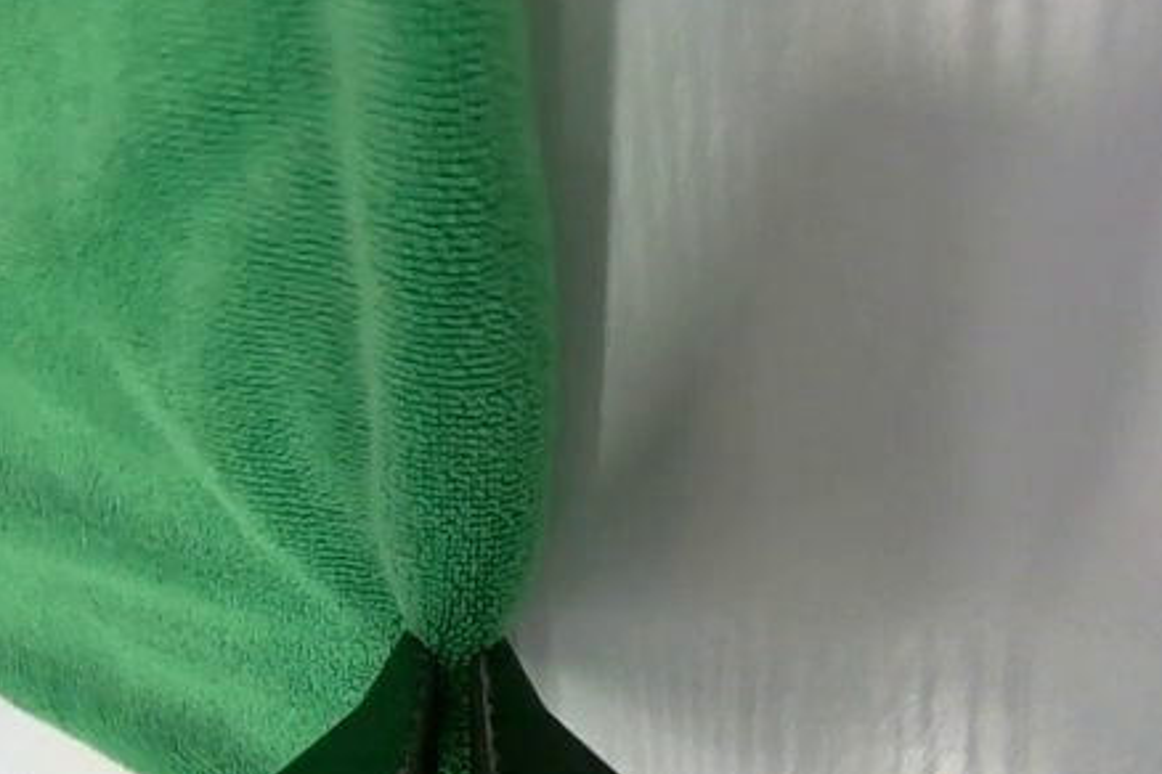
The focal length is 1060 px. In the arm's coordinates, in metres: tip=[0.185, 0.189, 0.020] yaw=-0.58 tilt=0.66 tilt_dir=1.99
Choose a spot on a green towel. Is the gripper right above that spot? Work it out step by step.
Green towel: pixel (83, 298)
Spot straight below the gripper: (505, 582)
Gap right in the picture: about -0.071 m
Gap up in the picture: about 0.035 m
Picture right, in the arm's axes = (cos(yaw), sin(yaw)) = (cos(-0.58), sin(-0.58)) = (0.836, -0.548)
Picture up, in the arm's axes = (-sin(yaw), cos(yaw)) = (0.548, 0.836)
Move = gap right * picture right + gap up * picture up = -0.071 * (0.836, -0.548) + 0.035 * (0.548, 0.836) = (-0.040, 0.068) m
Target = tip + move = (0.185, 0.189) + (-0.040, 0.068) = (0.145, 0.257) m
Distance to move = sqrt((-0.040)^2 + 0.068^2) = 0.079 m
Lined up (within 0.02 m)? 0.079 >= 0.02, so no
